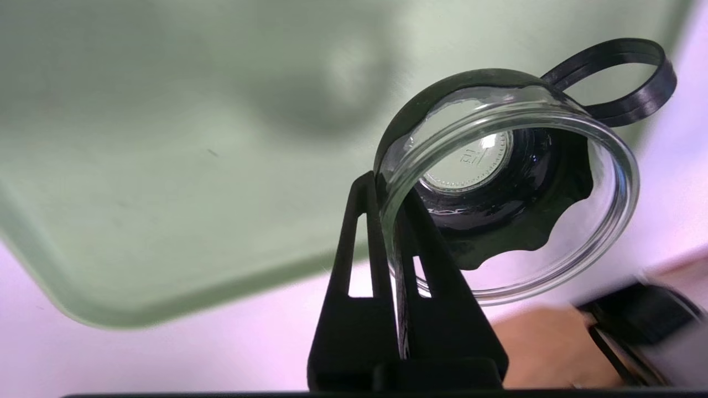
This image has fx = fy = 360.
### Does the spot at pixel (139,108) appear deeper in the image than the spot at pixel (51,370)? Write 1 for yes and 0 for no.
0

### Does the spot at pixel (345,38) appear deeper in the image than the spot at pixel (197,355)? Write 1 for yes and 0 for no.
0

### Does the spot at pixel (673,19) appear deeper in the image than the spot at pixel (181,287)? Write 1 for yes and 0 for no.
1

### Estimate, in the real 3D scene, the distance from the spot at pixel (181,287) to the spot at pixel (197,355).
6.6 cm or so.

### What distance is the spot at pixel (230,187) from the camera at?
Looks like 18.7 cm.

